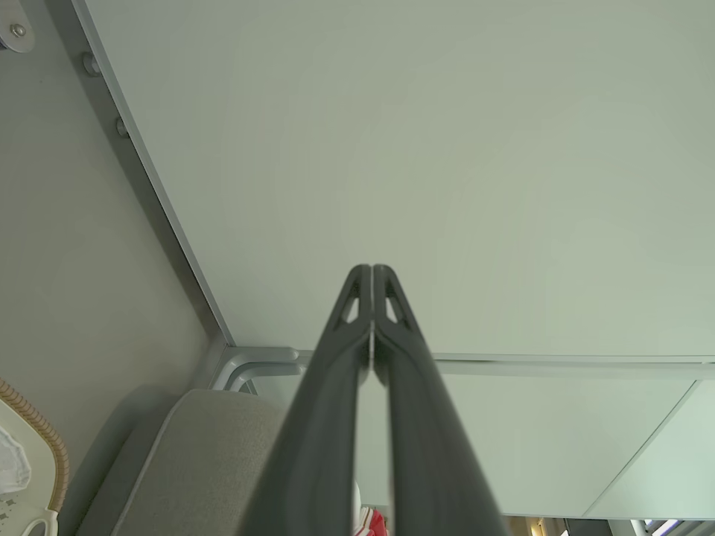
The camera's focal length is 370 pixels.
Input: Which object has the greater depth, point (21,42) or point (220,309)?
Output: Point (220,309)
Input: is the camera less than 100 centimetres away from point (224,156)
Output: Yep
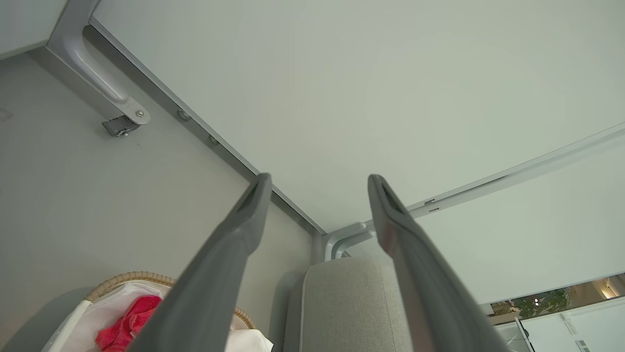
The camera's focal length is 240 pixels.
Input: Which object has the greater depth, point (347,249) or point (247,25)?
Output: Point (347,249)
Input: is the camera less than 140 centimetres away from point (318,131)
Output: Yep
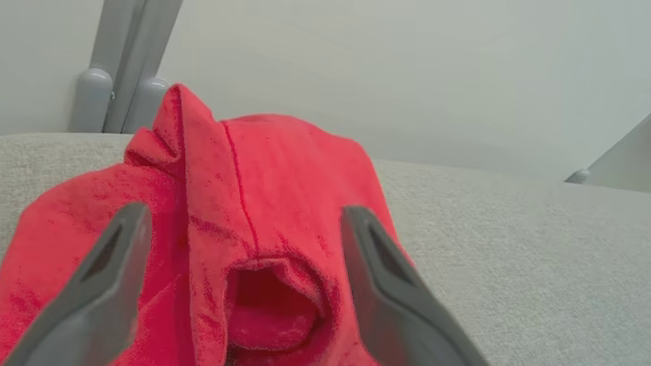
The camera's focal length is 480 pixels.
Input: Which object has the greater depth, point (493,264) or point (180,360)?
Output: Point (493,264)
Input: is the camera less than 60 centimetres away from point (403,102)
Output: Nope
